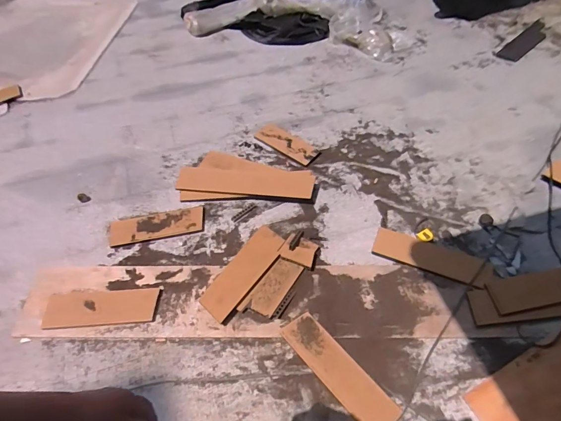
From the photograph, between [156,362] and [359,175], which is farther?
[359,175]

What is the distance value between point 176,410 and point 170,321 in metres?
0.334

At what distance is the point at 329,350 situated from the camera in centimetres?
144.2

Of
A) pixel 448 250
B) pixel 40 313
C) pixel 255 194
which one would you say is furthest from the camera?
pixel 255 194

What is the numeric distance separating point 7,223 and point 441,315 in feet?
6.762

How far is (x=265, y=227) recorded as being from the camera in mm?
1825

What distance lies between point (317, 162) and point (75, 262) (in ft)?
4.371

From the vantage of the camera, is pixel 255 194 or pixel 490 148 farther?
pixel 490 148

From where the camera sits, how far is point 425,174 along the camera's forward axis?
202.8cm

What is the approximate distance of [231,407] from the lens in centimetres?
133.1

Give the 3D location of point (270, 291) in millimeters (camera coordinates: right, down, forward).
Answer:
(-44, 354, 1600)

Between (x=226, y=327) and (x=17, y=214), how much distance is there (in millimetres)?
1213

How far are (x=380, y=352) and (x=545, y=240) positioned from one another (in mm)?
1005

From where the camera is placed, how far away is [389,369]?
1405mm

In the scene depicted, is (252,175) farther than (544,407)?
Yes

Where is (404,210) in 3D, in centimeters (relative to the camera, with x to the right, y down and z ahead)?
(63.8, 0.1, 188.1)

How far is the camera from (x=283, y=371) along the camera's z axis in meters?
1.419

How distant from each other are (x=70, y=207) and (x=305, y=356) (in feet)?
4.479

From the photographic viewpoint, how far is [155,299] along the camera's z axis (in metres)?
1.569

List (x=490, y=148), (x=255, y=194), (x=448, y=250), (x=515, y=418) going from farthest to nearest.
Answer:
(x=490, y=148) > (x=255, y=194) > (x=448, y=250) > (x=515, y=418)

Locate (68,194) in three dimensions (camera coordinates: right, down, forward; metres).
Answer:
(-1.098, -0.081, 1.885)

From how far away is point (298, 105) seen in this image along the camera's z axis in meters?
2.420

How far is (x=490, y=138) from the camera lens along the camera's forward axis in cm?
215.3
